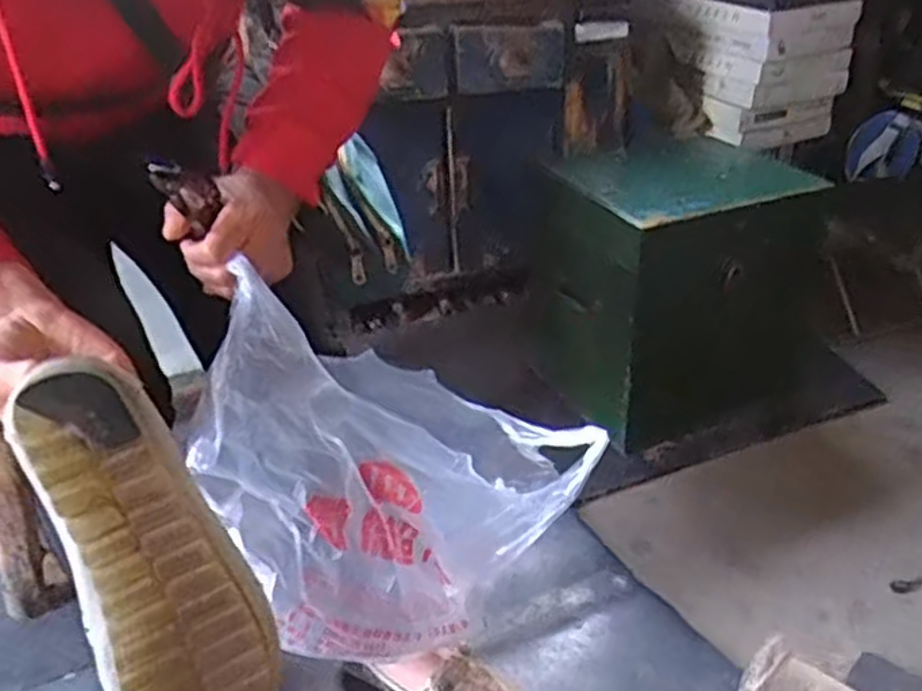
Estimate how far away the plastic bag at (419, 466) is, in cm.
73.9
